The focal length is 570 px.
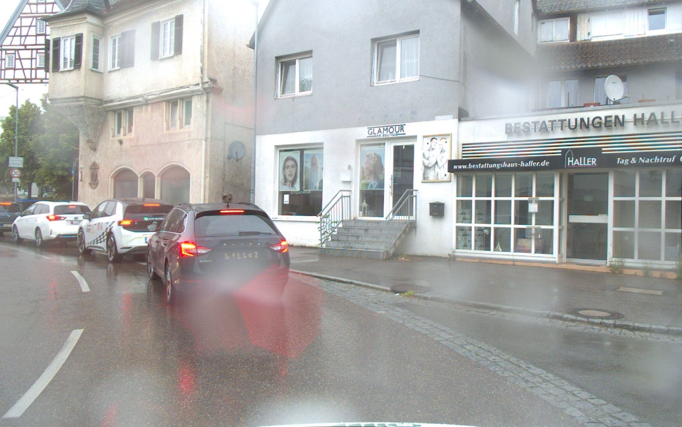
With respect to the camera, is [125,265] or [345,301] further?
[125,265]

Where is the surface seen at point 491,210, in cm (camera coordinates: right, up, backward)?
(458, 0, -1810)

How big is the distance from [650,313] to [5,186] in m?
45.4

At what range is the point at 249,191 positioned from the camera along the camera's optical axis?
23771 mm

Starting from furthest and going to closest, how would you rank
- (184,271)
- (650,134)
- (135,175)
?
(135,175), (650,134), (184,271)

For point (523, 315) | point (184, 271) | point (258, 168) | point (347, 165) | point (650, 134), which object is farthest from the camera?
point (258, 168)

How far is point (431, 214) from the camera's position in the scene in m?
16.2

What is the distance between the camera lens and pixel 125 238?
13.9 meters

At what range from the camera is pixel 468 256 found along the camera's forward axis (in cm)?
1515

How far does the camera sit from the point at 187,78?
876 inches

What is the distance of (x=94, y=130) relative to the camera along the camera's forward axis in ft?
86.2

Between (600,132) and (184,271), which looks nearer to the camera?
(184,271)

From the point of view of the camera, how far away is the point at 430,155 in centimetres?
1622

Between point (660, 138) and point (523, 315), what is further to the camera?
point (660, 138)

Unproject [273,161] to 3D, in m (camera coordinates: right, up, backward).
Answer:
(-2.50, 1.58, -19.67)

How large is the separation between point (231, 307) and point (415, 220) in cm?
925

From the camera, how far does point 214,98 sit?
2188 cm

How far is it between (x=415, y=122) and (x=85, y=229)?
32.1 feet

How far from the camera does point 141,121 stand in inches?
967

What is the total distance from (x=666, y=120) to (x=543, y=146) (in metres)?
2.79

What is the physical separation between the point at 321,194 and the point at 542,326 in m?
11.5

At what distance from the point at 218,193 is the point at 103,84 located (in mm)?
8537

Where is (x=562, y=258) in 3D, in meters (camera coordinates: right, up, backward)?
(5.37, -1.16, -14.25)
